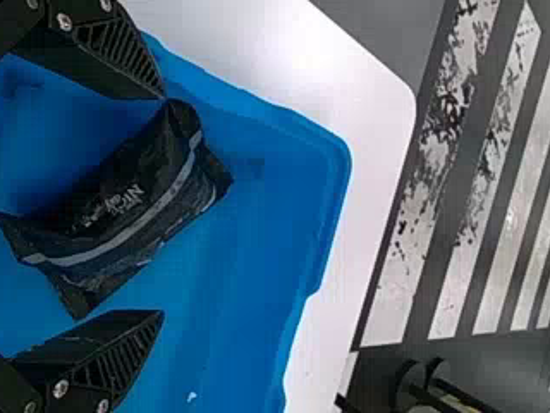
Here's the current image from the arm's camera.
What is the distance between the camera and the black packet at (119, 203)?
About 0.214m.
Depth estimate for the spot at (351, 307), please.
About 0.441m.
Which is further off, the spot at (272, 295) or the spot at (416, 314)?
The spot at (416, 314).
